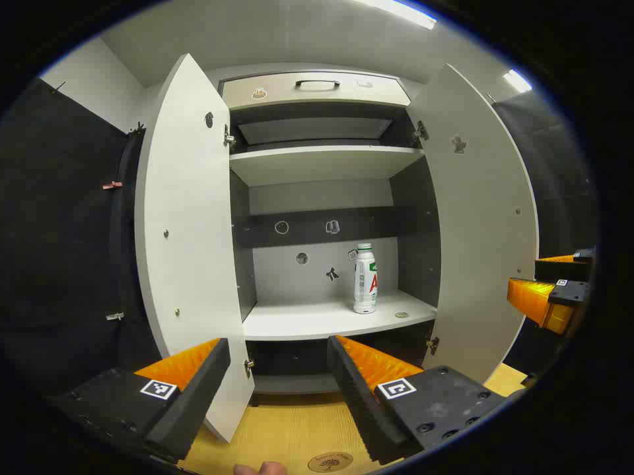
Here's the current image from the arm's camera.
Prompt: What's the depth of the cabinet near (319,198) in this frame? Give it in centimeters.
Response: 69.8

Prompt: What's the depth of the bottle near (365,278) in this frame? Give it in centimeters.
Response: 52.2

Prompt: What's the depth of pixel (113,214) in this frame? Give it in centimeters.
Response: 64.0

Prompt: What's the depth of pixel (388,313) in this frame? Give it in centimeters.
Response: 50.9

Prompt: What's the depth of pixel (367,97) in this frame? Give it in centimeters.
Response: 42.5

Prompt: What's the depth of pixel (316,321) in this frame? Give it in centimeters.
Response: 49.1

